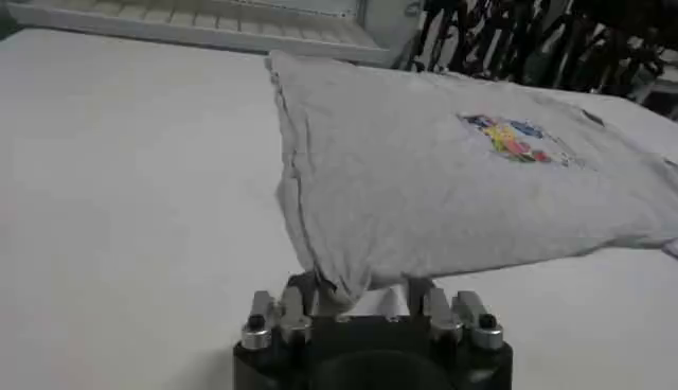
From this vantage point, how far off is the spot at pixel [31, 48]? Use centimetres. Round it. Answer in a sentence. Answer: In this image, the depth of the spot at pixel [31, 48] is roughly 44 cm.
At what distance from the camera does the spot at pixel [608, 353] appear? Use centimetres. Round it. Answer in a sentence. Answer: The z-distance from the camera to the spot at pixel [608, 353] is 24 cm.
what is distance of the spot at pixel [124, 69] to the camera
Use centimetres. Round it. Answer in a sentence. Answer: The z-distance from the camera to the spot at pixel [124, 69] is 44 cm.
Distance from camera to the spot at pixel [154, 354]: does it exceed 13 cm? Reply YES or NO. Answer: YES
